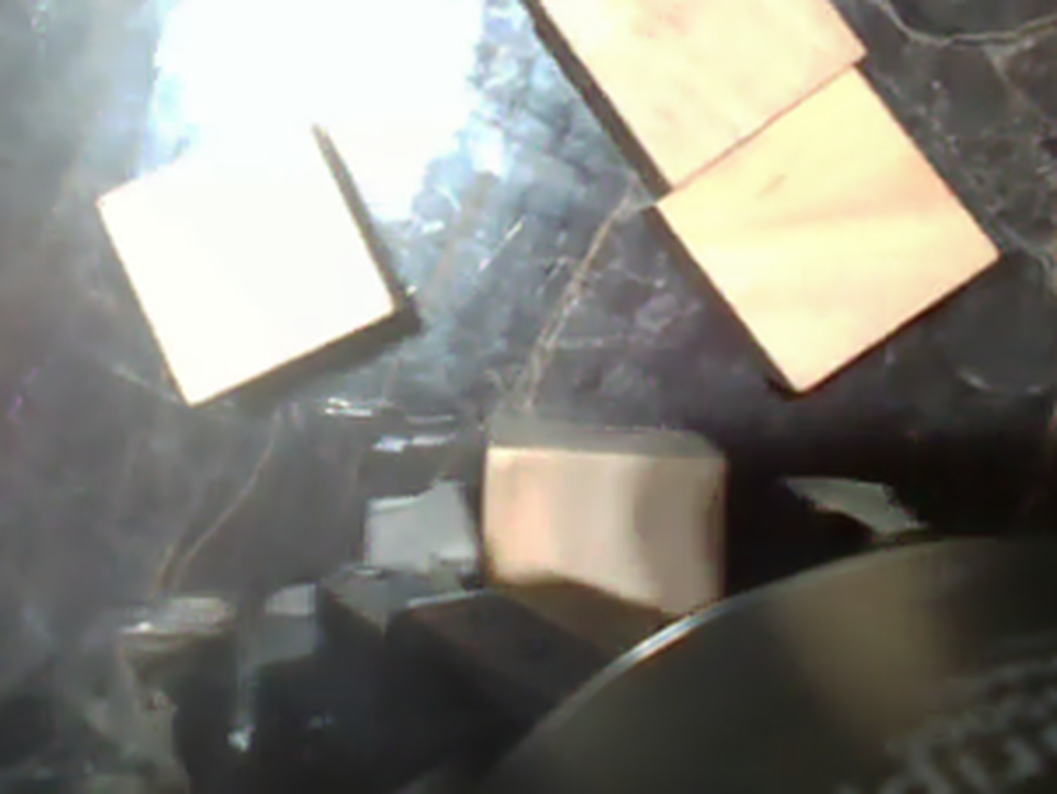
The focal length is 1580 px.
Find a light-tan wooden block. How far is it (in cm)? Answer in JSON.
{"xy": [834, 239], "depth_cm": 21.0}
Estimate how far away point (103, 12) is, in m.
0.248
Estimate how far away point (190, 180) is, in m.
0.216
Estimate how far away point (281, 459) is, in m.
0.244
